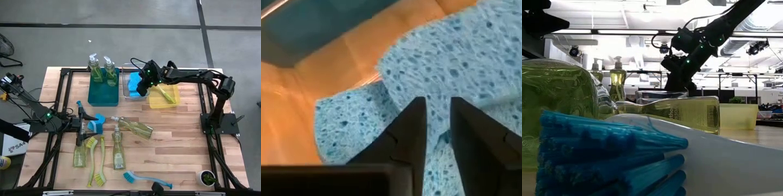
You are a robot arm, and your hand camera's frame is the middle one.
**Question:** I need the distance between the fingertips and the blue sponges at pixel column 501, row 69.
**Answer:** 0.056 meters.

